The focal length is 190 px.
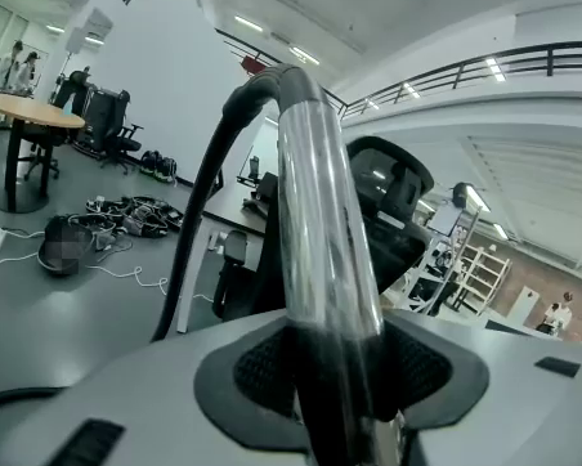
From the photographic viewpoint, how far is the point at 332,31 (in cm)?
427.9

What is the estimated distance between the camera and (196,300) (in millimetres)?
1395

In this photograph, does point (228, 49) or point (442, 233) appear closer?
point (442, 233)

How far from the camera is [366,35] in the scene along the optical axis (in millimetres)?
3720

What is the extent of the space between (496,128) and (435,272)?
5.704 ft

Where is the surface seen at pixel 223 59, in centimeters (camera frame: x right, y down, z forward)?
(-147.4, -319.5, 292.4)

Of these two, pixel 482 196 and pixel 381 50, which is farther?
pixel 381 50

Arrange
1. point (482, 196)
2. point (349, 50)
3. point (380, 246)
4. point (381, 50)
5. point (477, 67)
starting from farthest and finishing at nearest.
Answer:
point (349, 50), point (381, 50), point (482, 196), point (477, 67), point (380, 246)

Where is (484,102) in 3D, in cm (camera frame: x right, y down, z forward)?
(192.6, -134.9, 109.9)

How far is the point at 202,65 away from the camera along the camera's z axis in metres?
2.877

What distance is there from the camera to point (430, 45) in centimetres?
226.5

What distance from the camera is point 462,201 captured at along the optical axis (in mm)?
1317

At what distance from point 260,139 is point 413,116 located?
4.969m

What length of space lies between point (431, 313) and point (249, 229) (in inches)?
108.90

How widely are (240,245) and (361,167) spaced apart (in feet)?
1.906

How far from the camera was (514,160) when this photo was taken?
4.568 feet

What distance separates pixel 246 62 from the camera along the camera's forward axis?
13.960 feet

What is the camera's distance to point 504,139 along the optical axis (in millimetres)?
1275

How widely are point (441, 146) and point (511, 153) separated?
1.219 meters

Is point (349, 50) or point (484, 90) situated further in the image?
point (349, 50)

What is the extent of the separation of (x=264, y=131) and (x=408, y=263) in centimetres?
645.5

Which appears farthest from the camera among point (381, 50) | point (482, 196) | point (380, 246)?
point (381, 50)

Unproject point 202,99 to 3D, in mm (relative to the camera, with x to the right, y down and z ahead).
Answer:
(-1775, -2416, 3170)
